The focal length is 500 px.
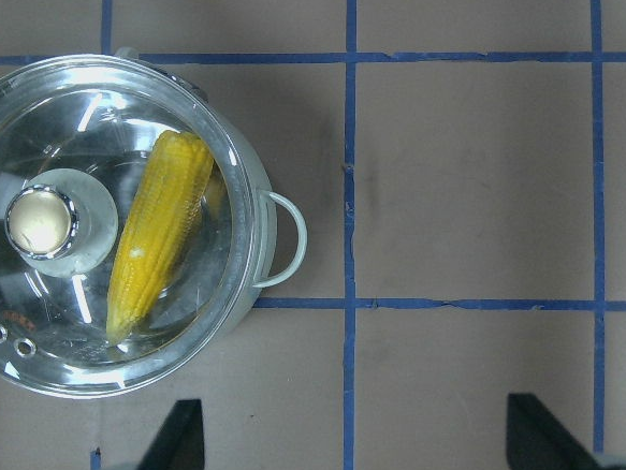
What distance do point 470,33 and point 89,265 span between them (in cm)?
39.5

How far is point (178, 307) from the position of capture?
0.433 meters

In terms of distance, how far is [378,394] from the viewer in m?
0.478

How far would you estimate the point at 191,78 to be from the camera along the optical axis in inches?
19.10

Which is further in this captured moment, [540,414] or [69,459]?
[69,459]

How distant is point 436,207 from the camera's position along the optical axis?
18.76 inches

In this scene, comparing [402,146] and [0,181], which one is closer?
[0,181]

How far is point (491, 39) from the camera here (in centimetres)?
47.4

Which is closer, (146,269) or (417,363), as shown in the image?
(146,269)

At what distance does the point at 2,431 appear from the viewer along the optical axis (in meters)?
0.493

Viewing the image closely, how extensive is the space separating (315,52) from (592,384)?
412mm

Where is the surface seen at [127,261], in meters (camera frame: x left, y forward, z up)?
(0.146, 0.394, -0.021)

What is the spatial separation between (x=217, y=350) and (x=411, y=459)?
212 millimetres

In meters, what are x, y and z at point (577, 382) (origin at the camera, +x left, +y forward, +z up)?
(-0.249, 0.471, -0.139)

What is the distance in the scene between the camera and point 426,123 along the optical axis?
47.7 centimetres

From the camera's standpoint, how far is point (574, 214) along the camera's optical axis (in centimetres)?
47.1

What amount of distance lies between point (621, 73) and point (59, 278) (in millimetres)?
545

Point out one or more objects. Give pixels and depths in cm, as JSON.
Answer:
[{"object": "corn", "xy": [162, 233], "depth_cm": 39.4}, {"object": "lid", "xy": [66, 322], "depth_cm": 41.6}]
